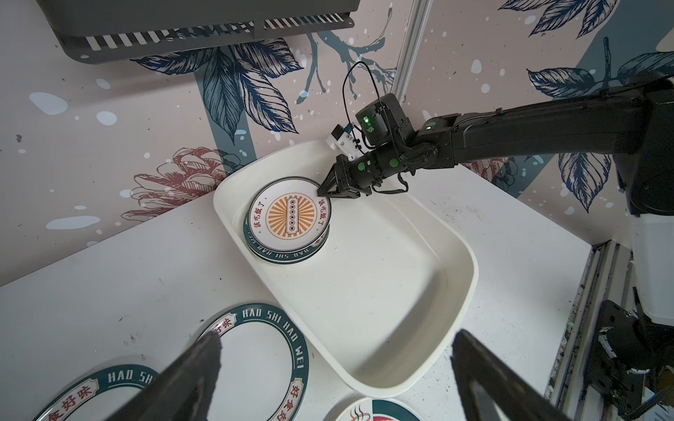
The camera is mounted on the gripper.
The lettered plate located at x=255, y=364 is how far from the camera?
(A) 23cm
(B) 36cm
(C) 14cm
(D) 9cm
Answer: B
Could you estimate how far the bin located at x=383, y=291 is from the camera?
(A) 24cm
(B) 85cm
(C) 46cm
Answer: C
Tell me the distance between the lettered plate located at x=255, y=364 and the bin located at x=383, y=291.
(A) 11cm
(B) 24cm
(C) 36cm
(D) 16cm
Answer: B
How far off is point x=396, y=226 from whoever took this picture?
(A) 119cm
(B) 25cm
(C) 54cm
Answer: C
